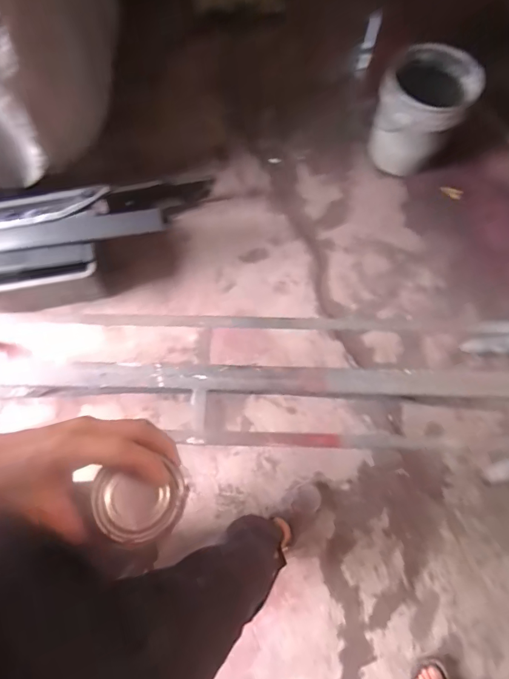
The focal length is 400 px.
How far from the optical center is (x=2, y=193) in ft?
3.994

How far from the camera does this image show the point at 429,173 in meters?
1.492

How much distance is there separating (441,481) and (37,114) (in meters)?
1.701

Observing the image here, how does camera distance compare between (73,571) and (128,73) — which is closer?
(73,571)

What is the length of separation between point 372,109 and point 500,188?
572mm

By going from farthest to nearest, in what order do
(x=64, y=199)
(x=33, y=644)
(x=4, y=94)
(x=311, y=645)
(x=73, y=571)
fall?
1. (x=64, y=199)
2. (x=311, y=645)
3. (x=4, y=94)
4. (x=73, y=571)
5. (x=33, y=644)

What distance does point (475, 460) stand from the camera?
1.221 meters

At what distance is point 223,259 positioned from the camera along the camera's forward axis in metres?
1.408

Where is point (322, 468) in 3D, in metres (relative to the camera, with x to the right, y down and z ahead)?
(0.203, 0.384, 1.182)

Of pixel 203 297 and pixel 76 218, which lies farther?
pixel 203 297

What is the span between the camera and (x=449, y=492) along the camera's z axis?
3.814ft

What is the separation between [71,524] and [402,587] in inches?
44.31

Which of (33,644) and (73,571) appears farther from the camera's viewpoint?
(73,571)

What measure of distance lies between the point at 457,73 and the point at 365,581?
158.9 cm

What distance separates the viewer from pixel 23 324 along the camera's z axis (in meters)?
1.274

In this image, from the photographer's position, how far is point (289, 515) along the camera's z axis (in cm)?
116.4

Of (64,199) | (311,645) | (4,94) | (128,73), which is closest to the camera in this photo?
(4,94)

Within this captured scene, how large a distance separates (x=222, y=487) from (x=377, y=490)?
46.2 cm

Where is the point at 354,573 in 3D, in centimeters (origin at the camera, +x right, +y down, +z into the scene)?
(28.4, 66.4, 112.1)

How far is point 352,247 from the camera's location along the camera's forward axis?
1.431m

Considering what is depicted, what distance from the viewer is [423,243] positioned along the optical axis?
141.3 cm

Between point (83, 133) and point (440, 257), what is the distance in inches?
53.30

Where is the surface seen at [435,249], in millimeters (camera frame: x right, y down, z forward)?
(646, -320, 1409)
